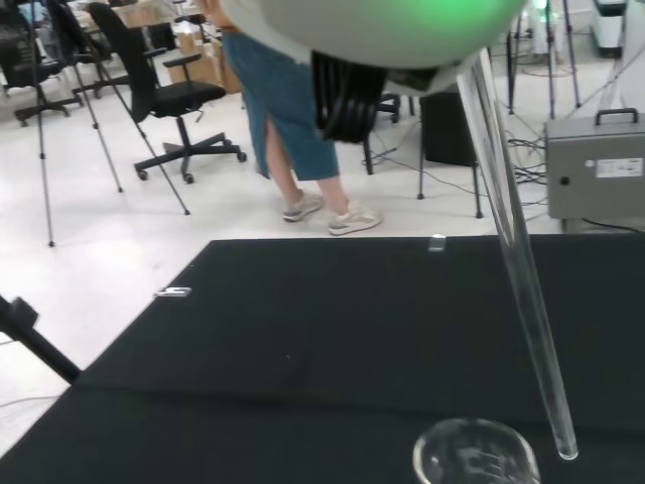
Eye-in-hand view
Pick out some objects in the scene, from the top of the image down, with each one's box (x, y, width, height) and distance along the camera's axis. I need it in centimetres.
black office chair: [89, 3, 158, 181]; 331.9 cm
black office chair: [0, 9, 83, 117]; 537.1 cm
cardboard box: [169, 34, 72, 60]; 502.4 cm
gray metal box: [546, 109, 99, 111]; 210.7 cm
black tripod: [0, 296, 81, 88]; 64.8 cm
glass beaker: [413, 419, 127, 65]; 39.4 cm

